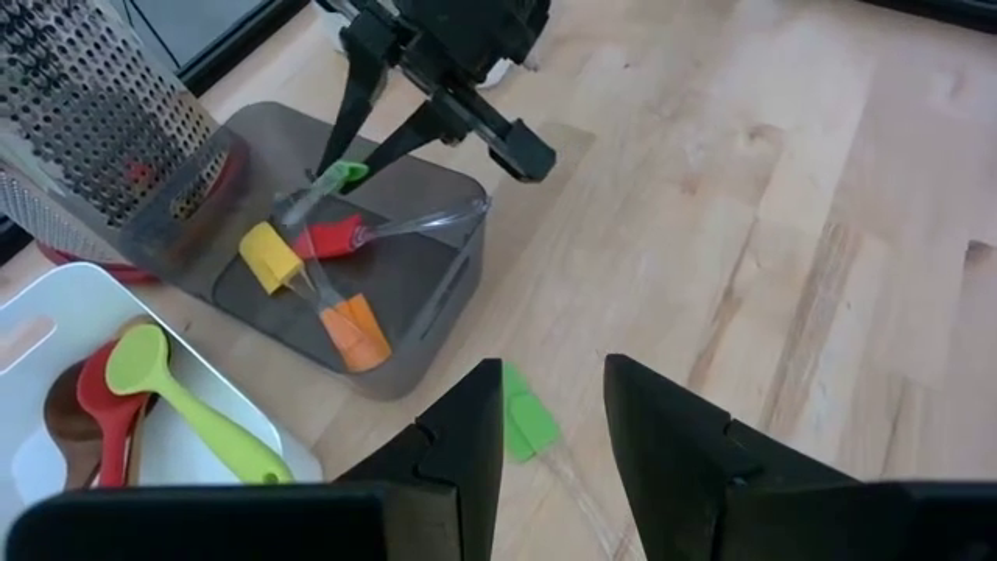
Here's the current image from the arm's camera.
Measured at the fingertips, my distance to the green spoon at x=136, y=365 is 297 mm.
The remaining forward travel before the fingers are even with the white tray at x=73, y=296 is 171 mm.
Relative to my fingers, the white tray at x=73, y=296 is on my left.
